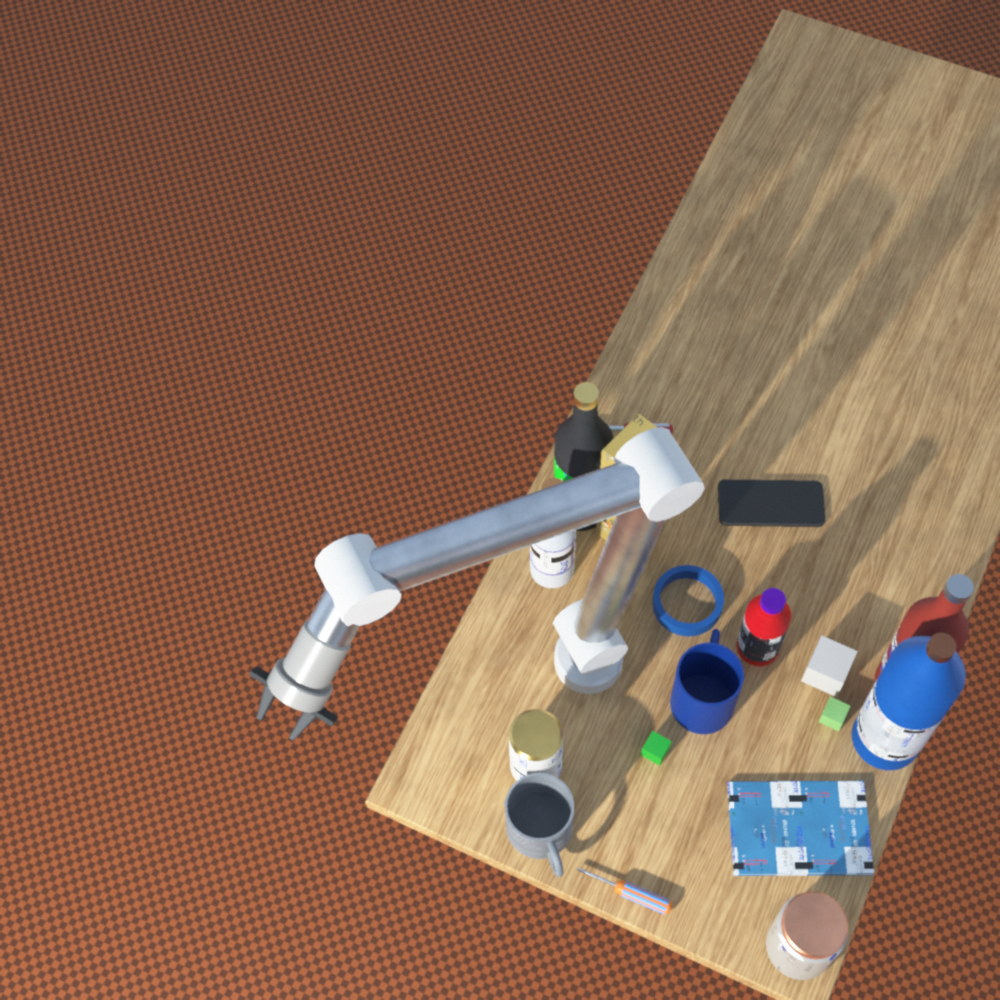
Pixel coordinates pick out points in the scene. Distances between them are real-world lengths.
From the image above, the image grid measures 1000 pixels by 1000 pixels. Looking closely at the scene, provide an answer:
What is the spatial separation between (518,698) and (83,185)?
2.11 m

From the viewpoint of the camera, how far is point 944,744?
114.19 inches

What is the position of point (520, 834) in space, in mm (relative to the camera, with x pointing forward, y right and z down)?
(1828, 24, 399)

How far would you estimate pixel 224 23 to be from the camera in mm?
3802

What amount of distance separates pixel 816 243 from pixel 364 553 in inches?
40.94

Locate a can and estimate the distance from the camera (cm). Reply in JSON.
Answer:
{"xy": [535, 744], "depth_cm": 184.1}

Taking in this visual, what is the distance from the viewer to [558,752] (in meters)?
1.85

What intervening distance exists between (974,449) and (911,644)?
513 millimetres

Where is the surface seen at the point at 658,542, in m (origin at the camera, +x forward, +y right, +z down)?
(2.098, 0.217, 0.058)

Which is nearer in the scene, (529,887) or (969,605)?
(969,605)

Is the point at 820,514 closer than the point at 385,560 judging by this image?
No

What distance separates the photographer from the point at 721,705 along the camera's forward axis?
1879mm

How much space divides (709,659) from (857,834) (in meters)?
0.28

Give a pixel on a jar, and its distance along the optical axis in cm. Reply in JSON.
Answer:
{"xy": [807, 935], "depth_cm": 172.6}

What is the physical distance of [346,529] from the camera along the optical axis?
3.14 metres

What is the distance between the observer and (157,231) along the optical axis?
11.507 ft

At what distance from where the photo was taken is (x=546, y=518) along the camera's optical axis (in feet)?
5.27

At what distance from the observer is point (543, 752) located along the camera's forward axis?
6.025 feet

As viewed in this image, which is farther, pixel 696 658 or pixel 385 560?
pixel 696 658
